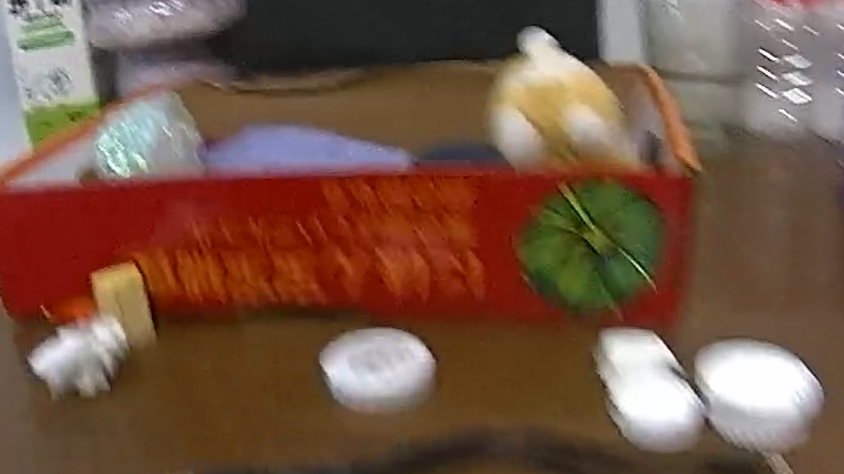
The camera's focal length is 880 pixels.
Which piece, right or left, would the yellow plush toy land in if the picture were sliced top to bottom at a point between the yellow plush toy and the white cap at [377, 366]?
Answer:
right
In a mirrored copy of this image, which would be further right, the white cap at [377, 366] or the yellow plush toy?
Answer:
the white cap
